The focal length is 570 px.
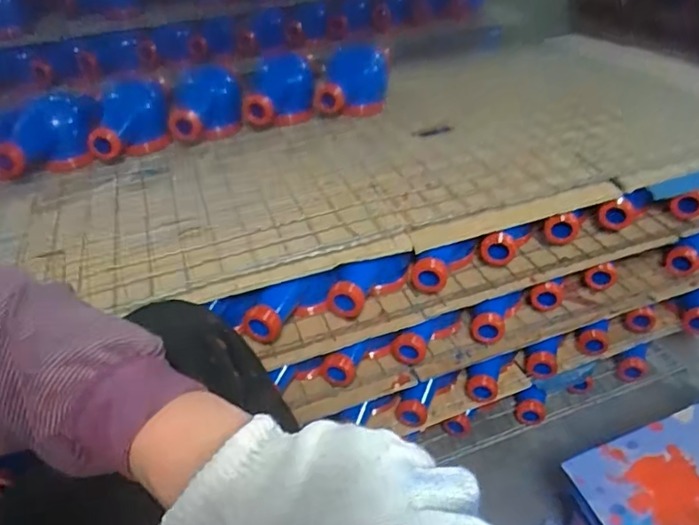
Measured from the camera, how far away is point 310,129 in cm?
82.8

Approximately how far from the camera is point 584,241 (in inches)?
29.37

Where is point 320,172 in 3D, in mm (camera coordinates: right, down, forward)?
(-37, -115, 723)

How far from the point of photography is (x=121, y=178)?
78.2 cm

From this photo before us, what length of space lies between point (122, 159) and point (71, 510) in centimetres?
46.9

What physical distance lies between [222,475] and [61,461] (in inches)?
4.11

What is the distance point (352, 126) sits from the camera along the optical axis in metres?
0.837

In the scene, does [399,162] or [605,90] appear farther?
[605,90]

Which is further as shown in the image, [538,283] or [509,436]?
[509,436]

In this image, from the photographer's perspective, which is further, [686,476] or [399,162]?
[399,162]

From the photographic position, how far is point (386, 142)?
2.608 ft

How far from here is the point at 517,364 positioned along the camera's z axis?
0.843 metres

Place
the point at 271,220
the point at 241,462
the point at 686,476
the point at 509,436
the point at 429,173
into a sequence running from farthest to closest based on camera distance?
the point at 509,436 > the point at 429,173 > the point at 271,220 > the point at 686,476 > the point at 241,462

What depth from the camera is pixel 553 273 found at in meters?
0.699

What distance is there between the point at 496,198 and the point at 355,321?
0.218 m

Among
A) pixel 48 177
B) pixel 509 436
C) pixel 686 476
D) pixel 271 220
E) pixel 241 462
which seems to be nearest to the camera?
pixel 241 462

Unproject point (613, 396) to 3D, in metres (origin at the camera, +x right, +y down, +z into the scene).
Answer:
(0.426, 0.217, 0.913)

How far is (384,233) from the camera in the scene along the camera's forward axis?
599 mm

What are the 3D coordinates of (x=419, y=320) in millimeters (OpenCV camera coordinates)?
(83, 70, 677)

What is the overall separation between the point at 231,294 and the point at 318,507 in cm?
36.7

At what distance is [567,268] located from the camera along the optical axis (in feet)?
2.326

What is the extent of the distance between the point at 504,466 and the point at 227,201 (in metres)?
0.565

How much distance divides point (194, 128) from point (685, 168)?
0.653 m
